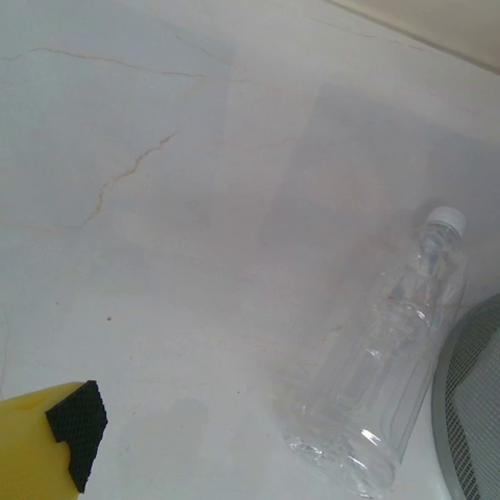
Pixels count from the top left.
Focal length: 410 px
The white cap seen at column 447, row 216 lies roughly 25 centimetres from the fingertips.
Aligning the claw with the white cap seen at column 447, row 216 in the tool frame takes 11 centimetres right and 4 centimetres down.
